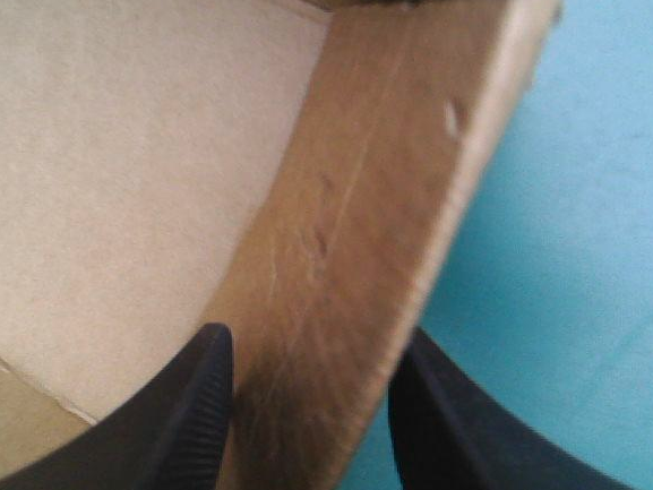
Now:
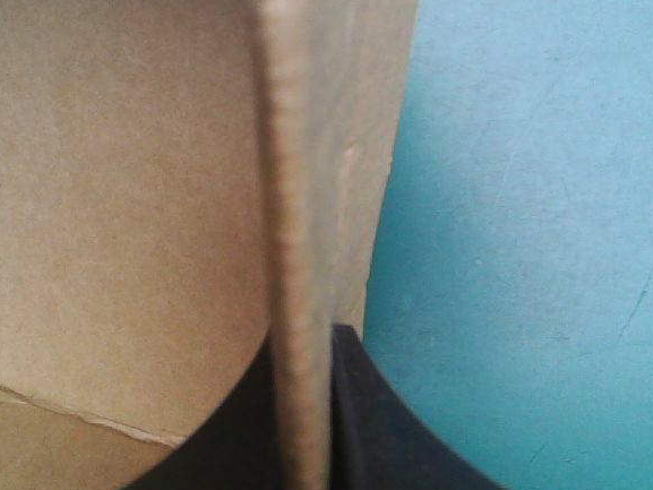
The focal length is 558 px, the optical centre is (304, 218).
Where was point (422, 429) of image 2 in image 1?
on the gripper
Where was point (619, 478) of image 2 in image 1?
out of view
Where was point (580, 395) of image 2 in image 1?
out of view
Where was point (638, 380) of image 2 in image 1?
out of view
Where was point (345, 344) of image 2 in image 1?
on the gripper
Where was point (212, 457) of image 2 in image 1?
on the gripper
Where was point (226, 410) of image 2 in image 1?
on the gripper
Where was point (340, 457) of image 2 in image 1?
on the gripper
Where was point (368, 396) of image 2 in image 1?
on the gripper
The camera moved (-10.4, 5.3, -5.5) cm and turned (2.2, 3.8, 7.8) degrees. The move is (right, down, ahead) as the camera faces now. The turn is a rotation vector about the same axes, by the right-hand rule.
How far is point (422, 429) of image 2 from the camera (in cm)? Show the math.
In image 1: it moves with the camera, so can't triangulate
Estimated depth ≈ 8.1 cm
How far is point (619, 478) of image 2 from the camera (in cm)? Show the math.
In image 1: out of view, so can't triangulate
Estimated depth ≈ 25.0 cm
